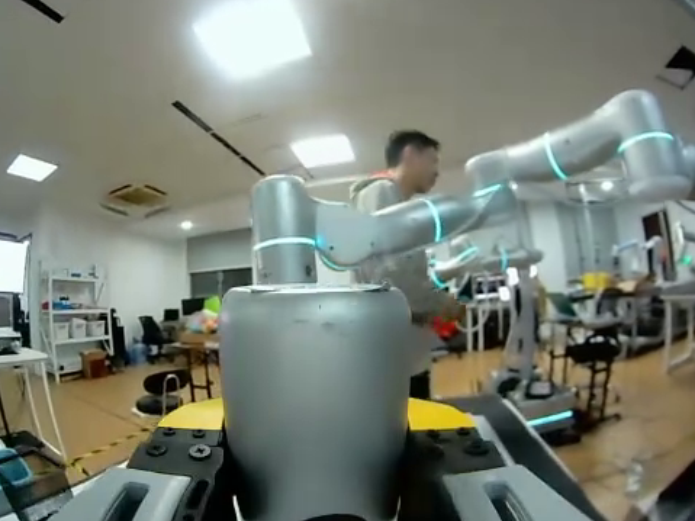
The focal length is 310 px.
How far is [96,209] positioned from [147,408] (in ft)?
12.604

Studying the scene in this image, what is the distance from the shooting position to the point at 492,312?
4.376 m

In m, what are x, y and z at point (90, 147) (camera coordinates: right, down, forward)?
(-2.515, -1.168, 2.103)

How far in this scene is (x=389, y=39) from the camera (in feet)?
5.473

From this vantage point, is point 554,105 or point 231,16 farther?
point 554,105

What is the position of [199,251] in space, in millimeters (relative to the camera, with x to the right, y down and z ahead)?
(-2796, -178, 5355)

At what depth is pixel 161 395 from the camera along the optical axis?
4.524 feet

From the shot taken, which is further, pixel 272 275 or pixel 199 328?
pixel 199 328

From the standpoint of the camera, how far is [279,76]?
1.948m

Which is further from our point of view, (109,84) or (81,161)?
(81,161)

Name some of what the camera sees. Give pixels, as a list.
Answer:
- probe (315, 391)

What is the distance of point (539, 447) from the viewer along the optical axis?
13.89 inches

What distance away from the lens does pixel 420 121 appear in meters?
2.760

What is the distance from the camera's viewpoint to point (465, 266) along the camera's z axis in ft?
4.686

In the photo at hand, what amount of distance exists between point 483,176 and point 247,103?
2.251 m

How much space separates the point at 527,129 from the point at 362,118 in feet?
6.184

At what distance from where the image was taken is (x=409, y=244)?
601 millimetres

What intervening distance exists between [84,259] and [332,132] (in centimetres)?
420.8
